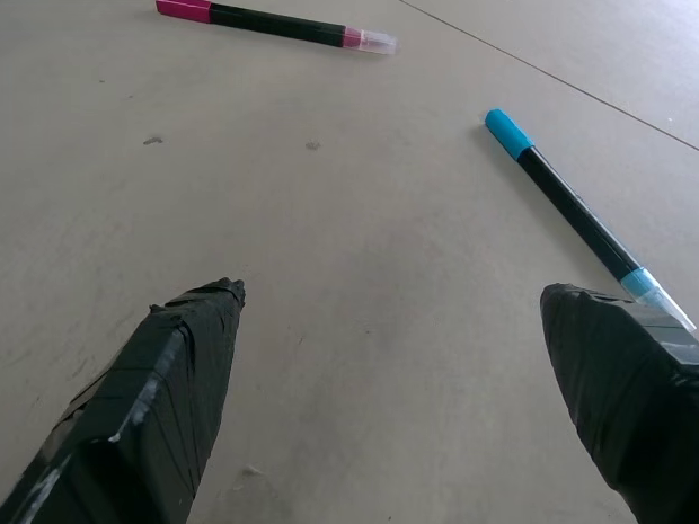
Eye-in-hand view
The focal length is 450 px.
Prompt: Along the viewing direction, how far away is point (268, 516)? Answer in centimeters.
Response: 12.1 centimeters

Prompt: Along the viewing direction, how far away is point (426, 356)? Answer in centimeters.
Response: 15.5 centimeters

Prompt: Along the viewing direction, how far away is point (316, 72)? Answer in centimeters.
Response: 24.7 centimeters

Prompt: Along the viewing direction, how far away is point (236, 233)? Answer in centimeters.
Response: 17.7 centimeters

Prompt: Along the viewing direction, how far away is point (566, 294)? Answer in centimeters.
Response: 9.2 centimeters

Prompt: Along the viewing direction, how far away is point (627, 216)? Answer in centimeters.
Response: 20.6 centimeters

